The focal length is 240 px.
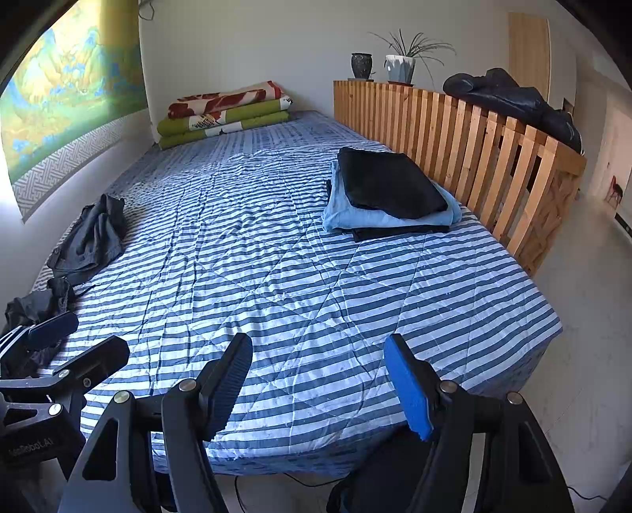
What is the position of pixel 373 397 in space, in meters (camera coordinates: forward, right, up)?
(0.233, 0.060, -0.128)

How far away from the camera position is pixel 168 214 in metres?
0.55

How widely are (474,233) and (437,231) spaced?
0.09 m

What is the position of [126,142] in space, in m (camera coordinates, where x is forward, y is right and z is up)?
(0.976, -1.154, 0.814)

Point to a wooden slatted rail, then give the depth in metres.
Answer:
[474, 150], 0.440 metres

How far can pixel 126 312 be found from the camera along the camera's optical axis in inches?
12.81

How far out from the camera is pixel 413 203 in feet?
1.28

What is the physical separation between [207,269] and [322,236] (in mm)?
209

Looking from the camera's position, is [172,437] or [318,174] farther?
[318,174]

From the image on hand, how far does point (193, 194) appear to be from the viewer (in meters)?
0.61

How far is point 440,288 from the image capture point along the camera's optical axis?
1.087 feet

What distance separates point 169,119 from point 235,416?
1556mm

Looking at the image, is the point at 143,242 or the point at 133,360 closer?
the point at 133,360

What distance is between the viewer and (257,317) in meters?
0.32

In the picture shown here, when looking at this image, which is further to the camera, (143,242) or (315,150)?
(315,150)

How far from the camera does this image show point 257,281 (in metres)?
0.36

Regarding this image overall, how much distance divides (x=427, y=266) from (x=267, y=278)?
250 millimetres

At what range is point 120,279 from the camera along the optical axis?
39.2cm
